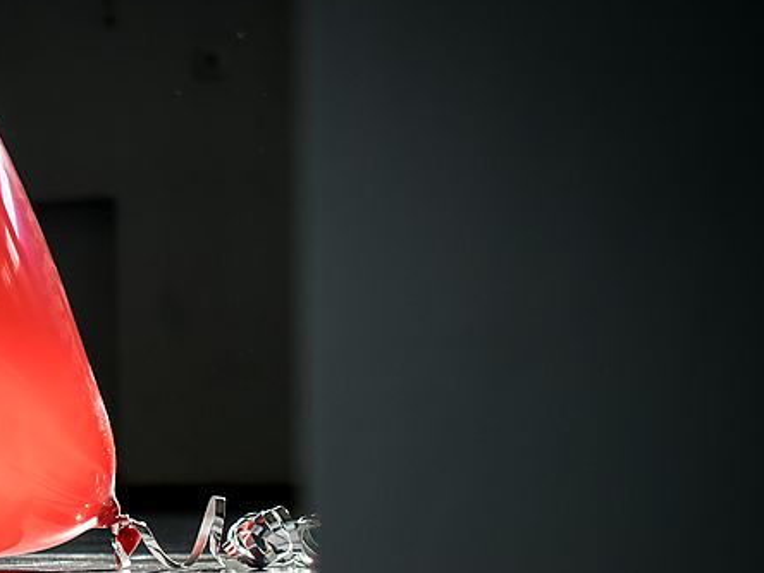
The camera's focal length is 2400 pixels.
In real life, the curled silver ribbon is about 0.095 m long.
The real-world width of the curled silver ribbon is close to 0.034 m.
